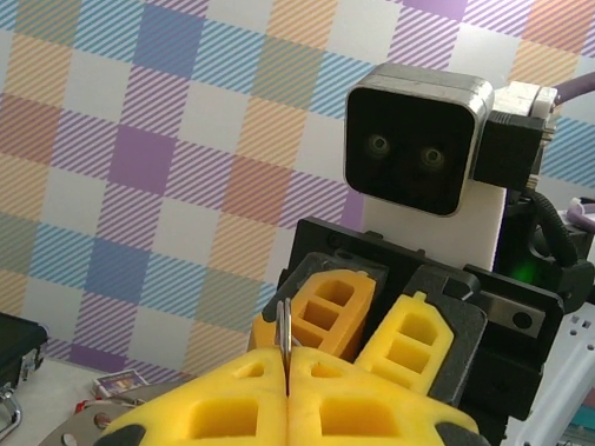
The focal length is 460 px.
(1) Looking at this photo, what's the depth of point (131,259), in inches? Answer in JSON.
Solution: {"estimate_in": 27.6}
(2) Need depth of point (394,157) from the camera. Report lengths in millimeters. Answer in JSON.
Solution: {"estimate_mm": 151}
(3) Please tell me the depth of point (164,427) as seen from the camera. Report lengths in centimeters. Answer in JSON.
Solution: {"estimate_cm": 6.5}
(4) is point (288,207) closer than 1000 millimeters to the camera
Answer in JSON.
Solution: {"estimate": true}
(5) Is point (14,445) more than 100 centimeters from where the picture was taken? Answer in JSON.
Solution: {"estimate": false}
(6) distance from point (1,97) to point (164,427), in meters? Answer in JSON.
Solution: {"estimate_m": 0.753}
